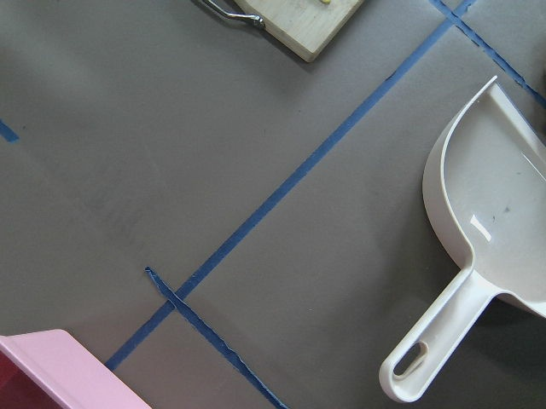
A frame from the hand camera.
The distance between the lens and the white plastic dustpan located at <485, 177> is 389 mm.
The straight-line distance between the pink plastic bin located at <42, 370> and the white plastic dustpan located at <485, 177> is 405 mm.
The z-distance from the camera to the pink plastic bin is 255 mm.
